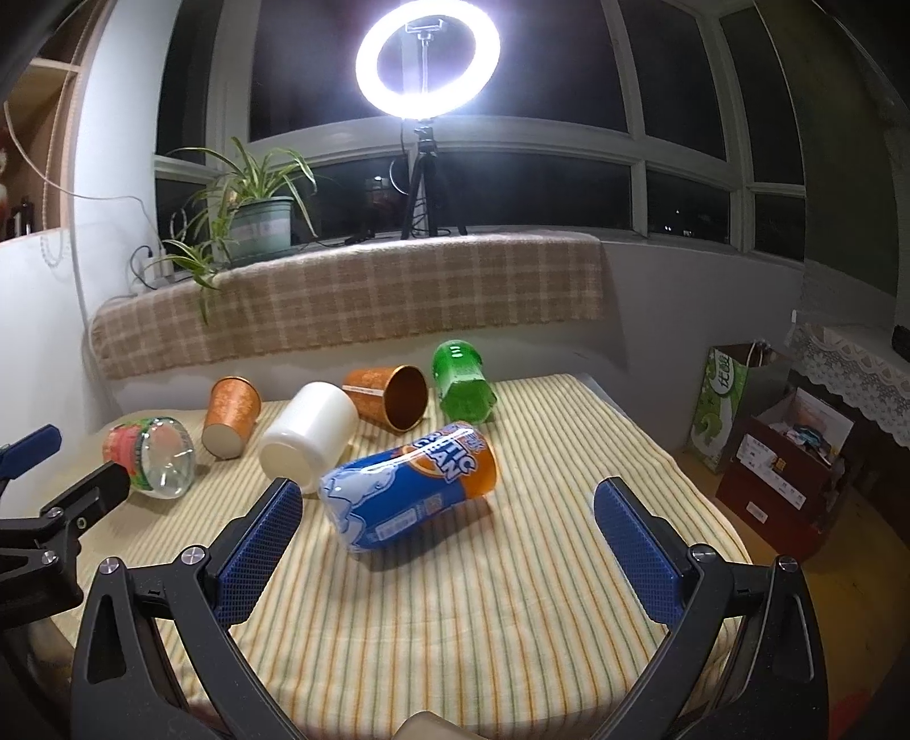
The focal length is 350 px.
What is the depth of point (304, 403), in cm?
30.4
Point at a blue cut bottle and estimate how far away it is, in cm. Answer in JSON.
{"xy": [407, 489], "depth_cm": 22.3}
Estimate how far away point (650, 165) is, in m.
1.071
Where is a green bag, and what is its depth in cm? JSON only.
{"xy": [723, 398], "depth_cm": 53.1}
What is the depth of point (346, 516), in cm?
20.2
